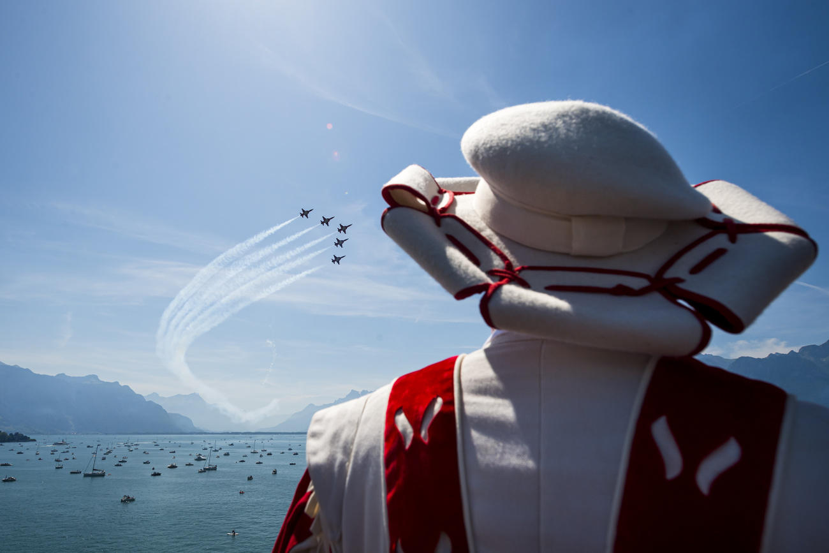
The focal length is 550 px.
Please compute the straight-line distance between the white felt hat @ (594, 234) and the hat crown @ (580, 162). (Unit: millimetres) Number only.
72
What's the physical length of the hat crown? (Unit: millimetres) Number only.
233
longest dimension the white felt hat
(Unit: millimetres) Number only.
393
